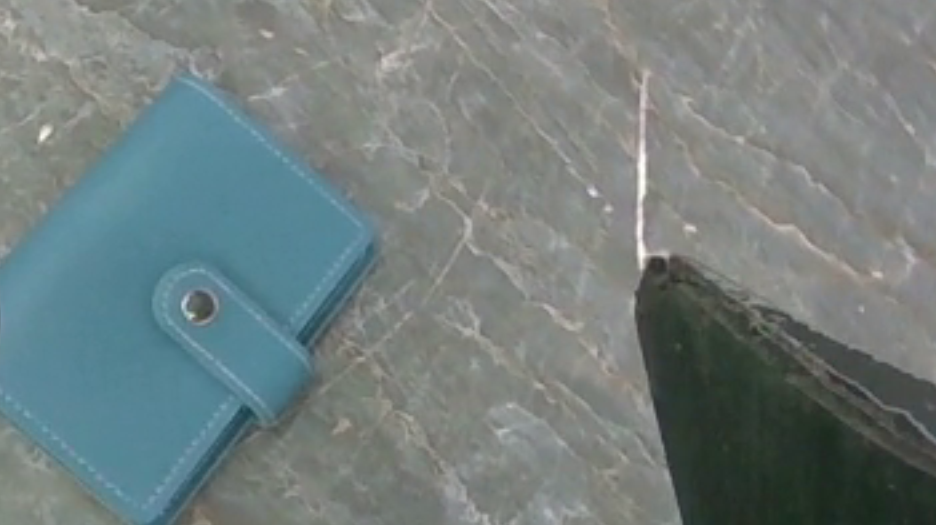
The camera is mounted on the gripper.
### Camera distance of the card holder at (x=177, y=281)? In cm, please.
30.4

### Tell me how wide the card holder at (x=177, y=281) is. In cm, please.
10.3

